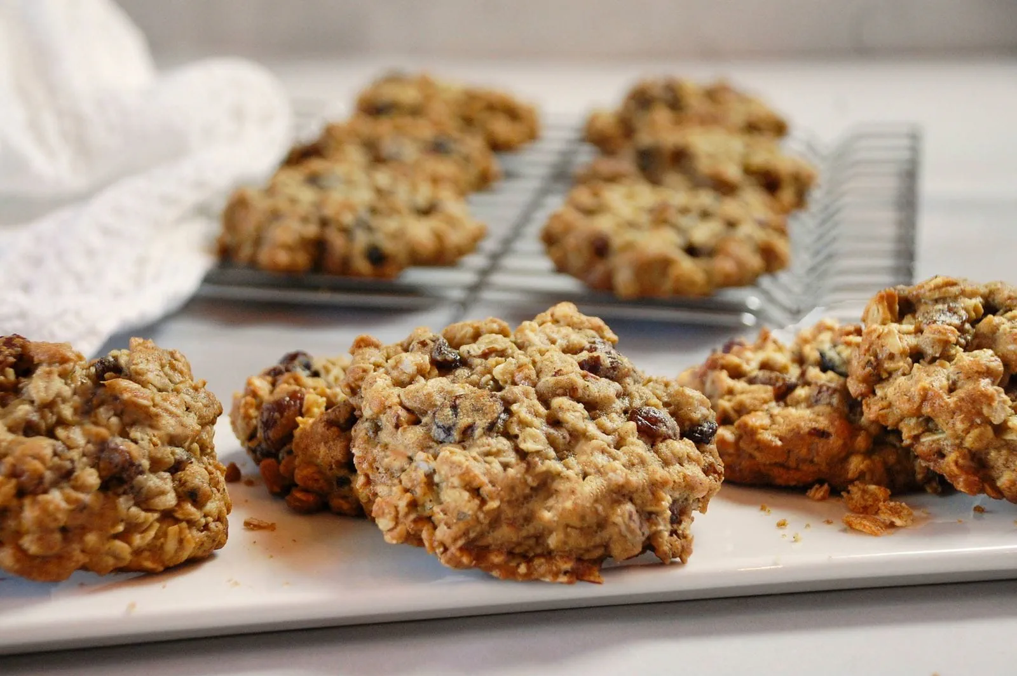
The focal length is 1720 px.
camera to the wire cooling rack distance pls About 20.9 inches.
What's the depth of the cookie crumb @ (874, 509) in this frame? About 14.3 inches.
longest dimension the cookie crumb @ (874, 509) About 0.6 inches.
